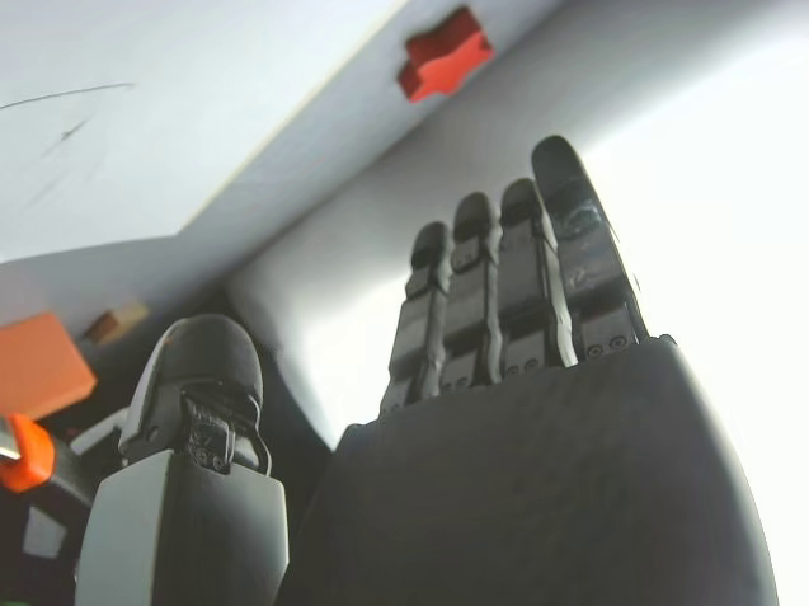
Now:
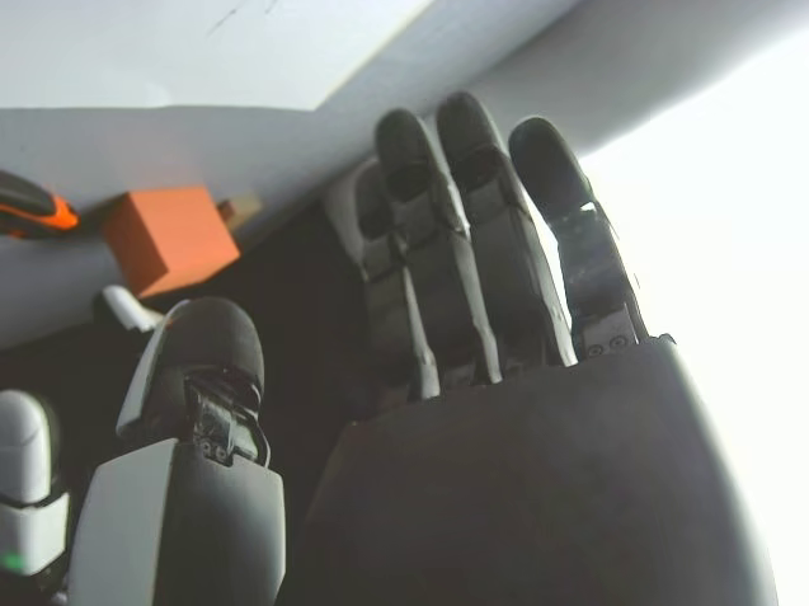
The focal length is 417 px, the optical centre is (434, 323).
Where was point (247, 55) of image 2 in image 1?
[83, 210]
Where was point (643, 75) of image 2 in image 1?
[492, 175]
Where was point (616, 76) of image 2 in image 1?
[470, 177]
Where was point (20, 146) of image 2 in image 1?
out of view
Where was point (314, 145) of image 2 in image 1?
[194, 254]
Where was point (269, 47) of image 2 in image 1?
[106, 201]
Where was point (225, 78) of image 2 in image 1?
[66, 229]
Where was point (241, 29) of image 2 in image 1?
[69, 196]
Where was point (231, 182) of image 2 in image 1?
[108, 296]
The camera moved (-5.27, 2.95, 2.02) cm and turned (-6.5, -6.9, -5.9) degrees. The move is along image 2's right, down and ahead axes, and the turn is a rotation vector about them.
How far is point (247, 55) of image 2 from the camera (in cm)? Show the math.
Match in image 1: (83, 210)
Lens distortion: small
With the camera's turn undone = (83, 210) rotated by (6.5, 6.9, 5.9) degrees = (164, 138)
Shift in x = 164 - 247 = -83 px
Pixels from centre = 164 - 434 = -270 px
Depth = (focal length * move right - pixels from centre * move ahead) / shift = (417 * (-5.27) - (-270) * 2.02) / (-83) = (-2197.59 - (-545.4)) / (-83) = -1652.19 / (-83) = 19.9 cm
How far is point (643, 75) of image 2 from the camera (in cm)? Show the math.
Match in image 1: (492, 175)
Lens distortion: small
With the camera's turn undone = (492, 175) rotated by (6.5, 6.9, 5.9) degrees = (567, 124)
Shift in x = 567 - 643 = -76 px
Pixels from centre = 567 - 434 = 133 px
Depth = (focal length * move right - pixels from centre * move ahead) / shift = (417 * (-5.27) - 133 * 2.02) / (-76) = (-2197.59 - 268.66) / (-76) = -2466.25 / (-76) = 32.5 cm
